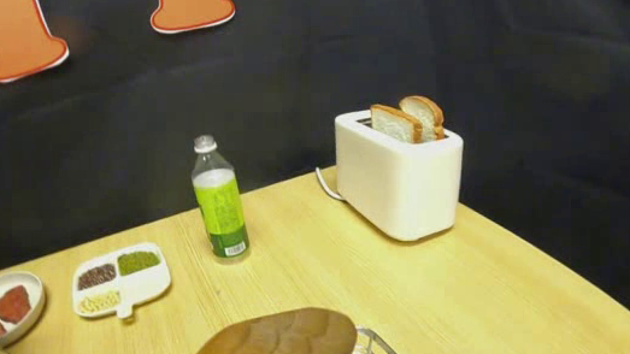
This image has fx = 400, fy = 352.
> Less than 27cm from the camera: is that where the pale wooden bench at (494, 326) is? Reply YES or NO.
NO
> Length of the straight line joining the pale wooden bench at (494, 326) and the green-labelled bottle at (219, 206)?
391mm
